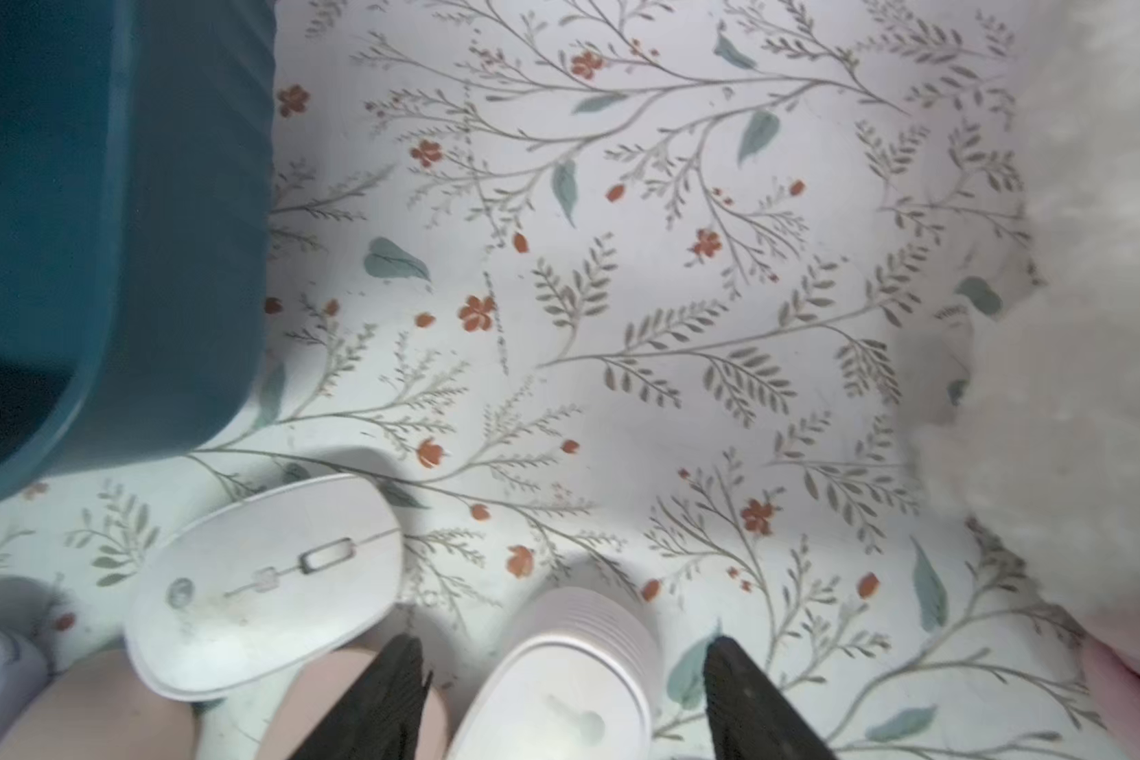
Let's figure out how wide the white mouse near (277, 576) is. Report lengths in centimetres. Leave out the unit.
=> 5.6
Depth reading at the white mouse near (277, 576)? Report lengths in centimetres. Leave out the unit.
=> 15.8
